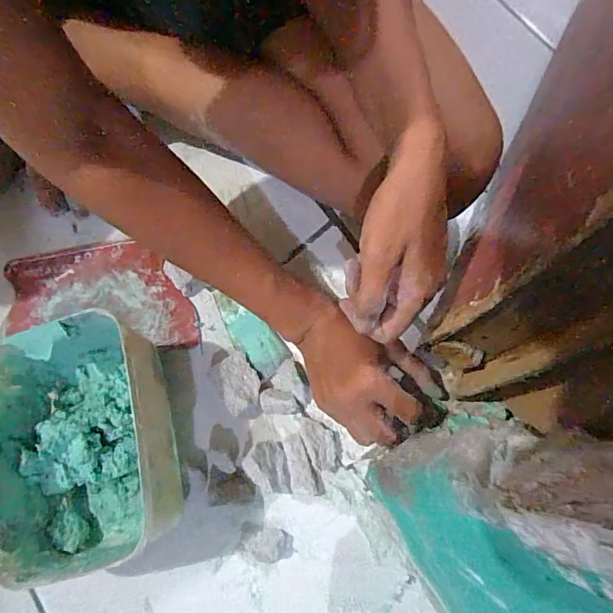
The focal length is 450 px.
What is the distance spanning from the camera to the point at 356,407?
0.346 metres

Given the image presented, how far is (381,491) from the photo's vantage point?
1.334 feet

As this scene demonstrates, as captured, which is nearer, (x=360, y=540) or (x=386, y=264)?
(x=386, y=264)

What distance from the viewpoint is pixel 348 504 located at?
16.00 inches

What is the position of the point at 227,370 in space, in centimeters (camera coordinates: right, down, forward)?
(-7.7, 6.2, 42.8)

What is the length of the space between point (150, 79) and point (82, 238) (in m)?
0.182

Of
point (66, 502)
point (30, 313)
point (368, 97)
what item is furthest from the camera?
point (30, 313)

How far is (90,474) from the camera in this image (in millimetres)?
367

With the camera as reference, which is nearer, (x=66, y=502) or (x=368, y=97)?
(x=368, y=97)

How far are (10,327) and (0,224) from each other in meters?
0.133

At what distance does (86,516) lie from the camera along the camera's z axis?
1.267 feet

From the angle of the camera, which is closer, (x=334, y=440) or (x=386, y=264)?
(x=386, y=264)

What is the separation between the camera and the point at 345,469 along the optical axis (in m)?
0.412

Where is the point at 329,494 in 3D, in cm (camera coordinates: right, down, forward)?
(2.1, 17.4, 40.9)

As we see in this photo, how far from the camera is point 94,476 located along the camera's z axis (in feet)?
1.214

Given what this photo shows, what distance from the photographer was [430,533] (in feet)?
1.284

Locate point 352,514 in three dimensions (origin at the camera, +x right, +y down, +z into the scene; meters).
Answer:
(0.042, 0.190, 0.404)

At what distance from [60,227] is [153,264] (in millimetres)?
118

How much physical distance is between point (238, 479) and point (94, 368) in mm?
176

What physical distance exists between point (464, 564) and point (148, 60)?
512 mm

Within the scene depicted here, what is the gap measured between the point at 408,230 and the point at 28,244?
0.418 m

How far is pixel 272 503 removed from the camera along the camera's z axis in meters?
0.404

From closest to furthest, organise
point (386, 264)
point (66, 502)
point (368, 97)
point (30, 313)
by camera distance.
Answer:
point (386, 264), point (368, 97), point (66, 502), point (30, 313)
